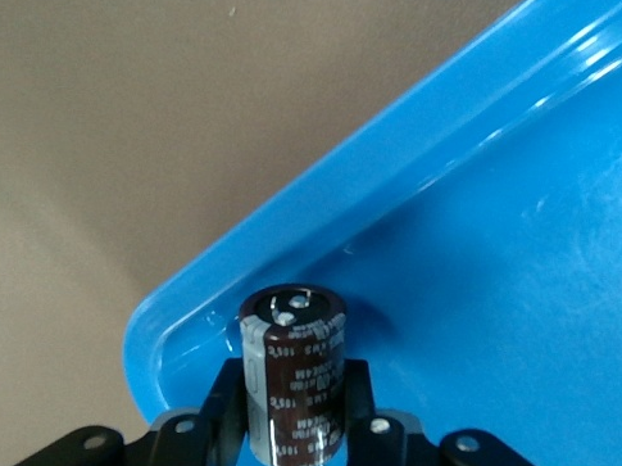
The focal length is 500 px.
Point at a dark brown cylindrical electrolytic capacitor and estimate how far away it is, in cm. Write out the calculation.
Location: (290, 378)
Edge pixels: (245, 378), (343, 378)
Apparent span = 343 − 245 = 98 px
True span ≈ 2.7 cm
Depth = focal length × true span ÷ apparent span = 500 × 2.7 ÷ 98 = 13.8 cm
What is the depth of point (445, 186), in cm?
14.0
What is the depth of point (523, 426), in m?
0.155
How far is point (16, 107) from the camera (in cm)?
18.5
